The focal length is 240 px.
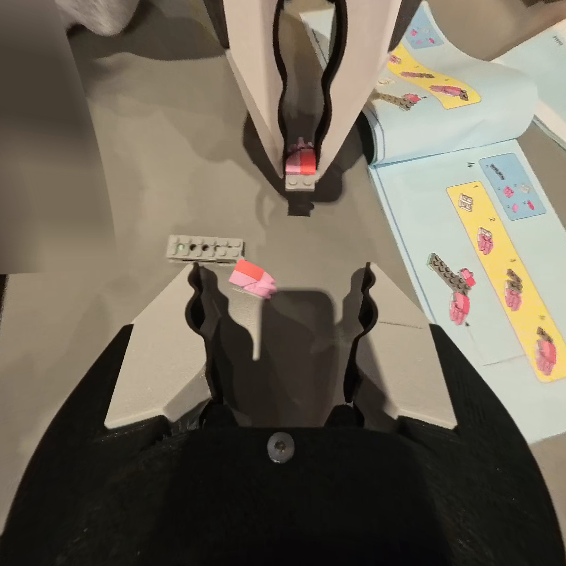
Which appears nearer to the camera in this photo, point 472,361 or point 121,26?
point 472,361

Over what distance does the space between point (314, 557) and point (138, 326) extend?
80mm

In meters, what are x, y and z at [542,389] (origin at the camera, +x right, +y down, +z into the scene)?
(0.158, 0.065, 0.145)

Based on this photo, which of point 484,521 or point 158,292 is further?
point 158,292

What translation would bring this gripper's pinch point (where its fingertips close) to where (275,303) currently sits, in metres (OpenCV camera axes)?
(-0.005, 0.027, 0.000)

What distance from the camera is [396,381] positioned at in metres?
0.068

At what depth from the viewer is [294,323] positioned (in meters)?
0.151

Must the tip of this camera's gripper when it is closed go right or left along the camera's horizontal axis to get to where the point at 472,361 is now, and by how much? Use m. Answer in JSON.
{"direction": "right", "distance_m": 0.118}

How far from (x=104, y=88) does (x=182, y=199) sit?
0.123m

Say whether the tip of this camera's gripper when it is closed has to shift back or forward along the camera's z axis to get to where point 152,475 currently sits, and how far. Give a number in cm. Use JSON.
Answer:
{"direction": "back", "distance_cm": 10.7}

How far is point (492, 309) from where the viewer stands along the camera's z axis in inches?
6.17

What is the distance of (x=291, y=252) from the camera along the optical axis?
0.163 m

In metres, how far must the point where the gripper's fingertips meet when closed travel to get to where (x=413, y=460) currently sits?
0.119

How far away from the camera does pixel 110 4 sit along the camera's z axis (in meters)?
0.176

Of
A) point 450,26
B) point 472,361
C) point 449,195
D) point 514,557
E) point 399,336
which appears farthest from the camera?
point 450,26

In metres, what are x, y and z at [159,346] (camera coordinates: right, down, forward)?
(-0.041, 0.021, 0.078)

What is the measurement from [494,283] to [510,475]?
15.3 cm

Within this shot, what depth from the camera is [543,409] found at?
0.465ft

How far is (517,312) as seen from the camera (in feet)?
0.514

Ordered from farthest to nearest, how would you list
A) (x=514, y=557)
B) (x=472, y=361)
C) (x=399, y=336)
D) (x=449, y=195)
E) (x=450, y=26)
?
(x=450, y=26) > (x=449, y=195) > (x=472, y=361) > (x=399, y=336) > (x=514, y=557)

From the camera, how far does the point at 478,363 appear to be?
147 mm

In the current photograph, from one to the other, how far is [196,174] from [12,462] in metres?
0.199

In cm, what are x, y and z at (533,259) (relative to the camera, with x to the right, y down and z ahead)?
(17.6, -1.6, 16.7)

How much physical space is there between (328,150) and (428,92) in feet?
0.373

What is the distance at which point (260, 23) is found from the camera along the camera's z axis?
0.301ft

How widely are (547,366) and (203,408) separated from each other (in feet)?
0.672

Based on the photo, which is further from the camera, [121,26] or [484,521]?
[121,26]
